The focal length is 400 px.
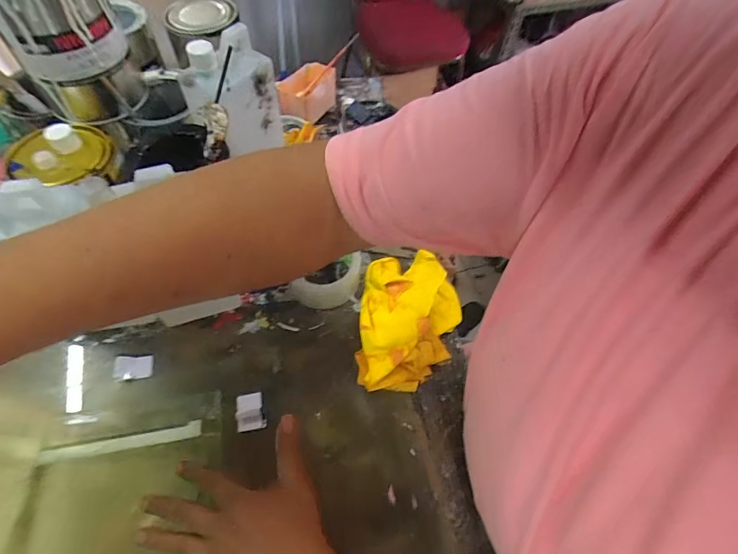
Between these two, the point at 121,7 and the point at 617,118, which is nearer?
the point at 617,118

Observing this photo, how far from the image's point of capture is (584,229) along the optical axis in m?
0.235

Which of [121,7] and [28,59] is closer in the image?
[28,59]

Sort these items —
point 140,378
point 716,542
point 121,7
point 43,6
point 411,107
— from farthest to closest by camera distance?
1. point 121,7
2. point 140,378
3. point 43,6
4. point 411,107
5. point 716,542

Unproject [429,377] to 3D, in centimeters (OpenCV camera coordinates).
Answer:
(7.5, 12.4, 49.4)

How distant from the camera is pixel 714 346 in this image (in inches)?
7.46

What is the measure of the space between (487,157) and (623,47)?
0.281 ft

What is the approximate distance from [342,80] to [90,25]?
0.442 m

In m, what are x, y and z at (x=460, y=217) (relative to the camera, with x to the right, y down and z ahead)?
(0.062, -0.041, 0.274)

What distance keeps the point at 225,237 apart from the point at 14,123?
47.3 cm

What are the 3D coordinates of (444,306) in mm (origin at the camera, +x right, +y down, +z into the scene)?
(99, 39, 524)

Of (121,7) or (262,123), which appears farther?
(121,7)

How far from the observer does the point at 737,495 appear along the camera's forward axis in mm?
177

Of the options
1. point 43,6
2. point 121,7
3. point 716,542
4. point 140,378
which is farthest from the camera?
point 121,7

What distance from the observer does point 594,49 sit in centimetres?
20.5

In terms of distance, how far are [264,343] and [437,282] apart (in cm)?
23.8

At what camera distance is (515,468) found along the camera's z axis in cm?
31.6

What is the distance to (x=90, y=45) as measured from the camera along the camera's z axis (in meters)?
0.402

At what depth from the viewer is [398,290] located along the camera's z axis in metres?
0.514

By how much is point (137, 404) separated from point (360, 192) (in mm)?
382

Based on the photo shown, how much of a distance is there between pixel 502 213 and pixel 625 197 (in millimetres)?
71

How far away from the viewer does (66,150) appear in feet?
1.422

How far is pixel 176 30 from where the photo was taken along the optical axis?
0.570 meters
